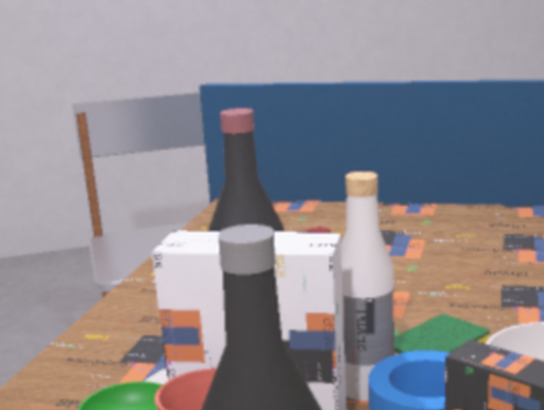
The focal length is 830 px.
Give me the range from the camera to the surface at <500, 309>. Tell me briefly.
Answer:
The surface at <500, 309> appears at a camera distance of 41.1in.
Give me the range from the camera to the surface at <176, 141>. Tell me briefly.
Answer:
The surface at <176, 141> appears at a camera distance of 96.6in.
Give me the range from the camera to the surface at <227, 366>. Tell me briefly.
Answer:
The surface at <227, 366> appears at a camera distance of 17.7in.
Give me the range from the camera to the surface at <477, 409>. Tell me briefly.
Answer:
The surface at <477, 409> appears at a camera distance of 22.6in.
Give me the range from the camera to the surface at <229, 193>. Tell me briefly.
Answer:
The surface at <229, 193> appears at a camera distance of 31.2in.
